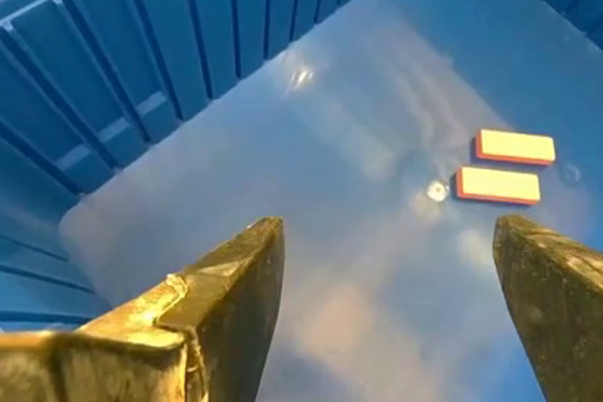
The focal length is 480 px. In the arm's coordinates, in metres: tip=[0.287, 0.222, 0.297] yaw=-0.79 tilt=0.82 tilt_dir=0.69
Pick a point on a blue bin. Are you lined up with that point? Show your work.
Blue bin: at (100, 80)
Going straight down, the gripper lands at: (338, 338)
Gap right in the image ≈ -0.136 m
Gap up in the image ≈ 0.117 m
Image right, in the arm's axes = (cos(yaw), sin(yaw)) = (cos(-0.79), sin(-0.79)) = (0.704, -0.710)
Image up, in the arm's axes = (-sin(yaw), cos(yaw)) = (0.710, 0.704)
Move = gap right · image right + gap up · image up = -0.136 · (0.704, -0.710) + 0.117 · (0.710, 0.704) = (-0.013, 0.179) m
Target = tip + move = (0.287, 0.222) + (-0.013, 0.179) = (0.274, 0.401) m
Length of the move = √((-0.013)² + 0.179²) = 0.179 m
Lined up (within 0.02 m)? 0.179 ≥ 0.02, so no
